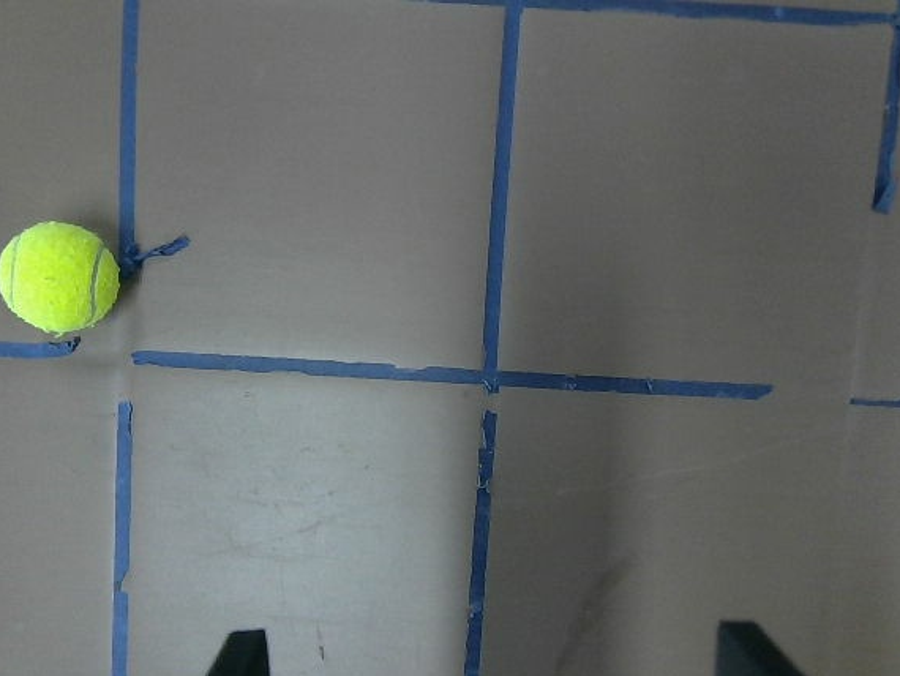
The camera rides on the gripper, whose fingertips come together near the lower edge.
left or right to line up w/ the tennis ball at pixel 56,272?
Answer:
Left.
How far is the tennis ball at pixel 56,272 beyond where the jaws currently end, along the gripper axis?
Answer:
0.265 m.
